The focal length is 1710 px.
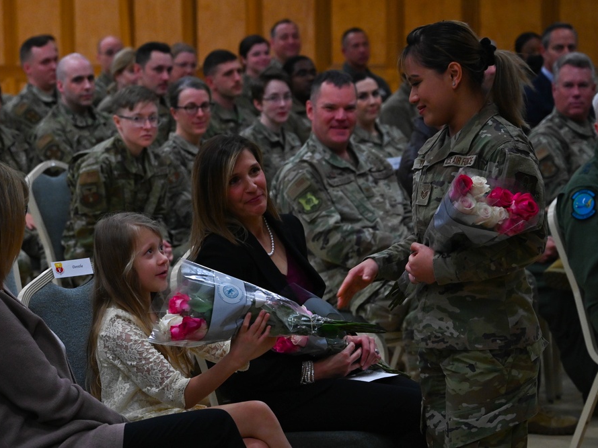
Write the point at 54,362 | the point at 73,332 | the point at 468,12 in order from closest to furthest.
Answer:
the point at 54,362 < the point at 73,332 < the point at 468,12

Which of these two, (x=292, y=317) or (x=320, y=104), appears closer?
(x=292, y=317)

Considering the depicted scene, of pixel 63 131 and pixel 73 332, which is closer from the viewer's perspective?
pixel 73 332

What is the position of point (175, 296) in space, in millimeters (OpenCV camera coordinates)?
(-273, 160, 3757)

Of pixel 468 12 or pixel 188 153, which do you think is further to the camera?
pixel 468 12

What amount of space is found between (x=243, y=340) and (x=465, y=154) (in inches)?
26.9

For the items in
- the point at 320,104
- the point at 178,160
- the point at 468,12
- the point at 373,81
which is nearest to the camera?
the point at 320,104

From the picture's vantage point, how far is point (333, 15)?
1657 centimetres

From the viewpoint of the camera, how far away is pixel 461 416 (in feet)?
13.1

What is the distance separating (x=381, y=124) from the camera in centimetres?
1135

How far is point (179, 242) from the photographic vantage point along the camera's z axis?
836 centimetres

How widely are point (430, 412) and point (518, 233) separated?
628mm

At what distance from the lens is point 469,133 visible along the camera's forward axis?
402cm

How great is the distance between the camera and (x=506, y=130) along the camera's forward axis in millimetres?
3955

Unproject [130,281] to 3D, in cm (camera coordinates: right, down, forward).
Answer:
(-44, 15, 443)

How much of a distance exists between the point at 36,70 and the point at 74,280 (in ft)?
20.8

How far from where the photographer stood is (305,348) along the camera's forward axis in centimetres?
453

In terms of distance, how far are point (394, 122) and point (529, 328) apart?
26.4 ft

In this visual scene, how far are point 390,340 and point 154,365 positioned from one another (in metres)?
2.85

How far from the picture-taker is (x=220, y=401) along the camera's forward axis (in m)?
4.87

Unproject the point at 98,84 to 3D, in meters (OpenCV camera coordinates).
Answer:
(-1.77, -1.24, 15.08)

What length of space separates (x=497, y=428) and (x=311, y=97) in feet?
13.0

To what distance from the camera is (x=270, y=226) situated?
5.22 m
